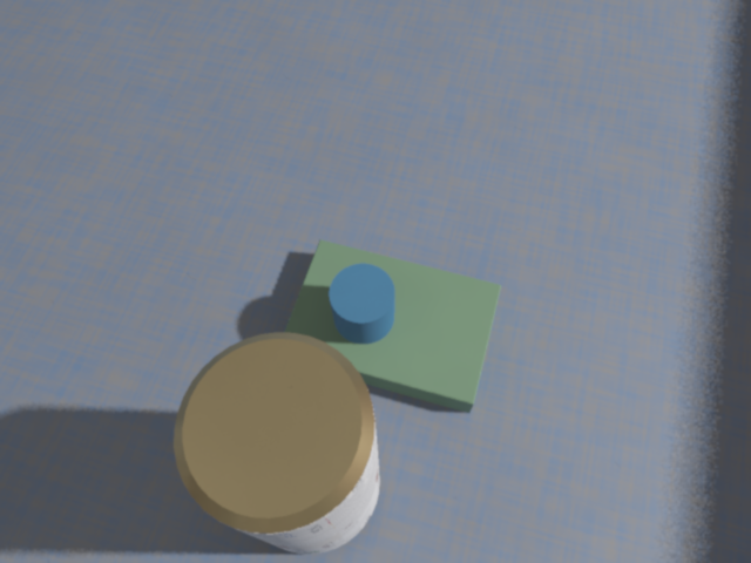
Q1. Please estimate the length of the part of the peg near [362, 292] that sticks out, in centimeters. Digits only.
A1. 2.9

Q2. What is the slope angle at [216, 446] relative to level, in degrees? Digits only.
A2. 0

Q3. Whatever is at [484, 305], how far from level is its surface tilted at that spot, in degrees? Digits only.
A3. 0

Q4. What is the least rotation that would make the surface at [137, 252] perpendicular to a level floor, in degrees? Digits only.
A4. 90

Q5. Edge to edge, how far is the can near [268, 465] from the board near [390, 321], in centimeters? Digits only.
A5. 2.2

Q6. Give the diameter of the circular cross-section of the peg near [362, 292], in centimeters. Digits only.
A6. 3.2

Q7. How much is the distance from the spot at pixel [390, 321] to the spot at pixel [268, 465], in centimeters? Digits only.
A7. 13.3

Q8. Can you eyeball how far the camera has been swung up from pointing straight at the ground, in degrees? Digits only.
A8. 26

